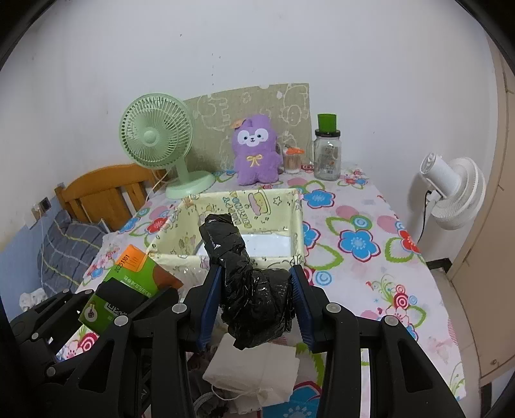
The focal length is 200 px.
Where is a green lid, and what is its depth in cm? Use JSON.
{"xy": [327, 123], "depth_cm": 44.7}
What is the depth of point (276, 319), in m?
0.094
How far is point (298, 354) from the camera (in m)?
0.190
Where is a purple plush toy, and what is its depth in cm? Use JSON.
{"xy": [255, 150], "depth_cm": 53.0}
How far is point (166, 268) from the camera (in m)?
0.220
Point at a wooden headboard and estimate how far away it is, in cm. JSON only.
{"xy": [106, 190], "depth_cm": 75.9}
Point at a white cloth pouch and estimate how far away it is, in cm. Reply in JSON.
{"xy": [257, 376], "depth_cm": 14.6}
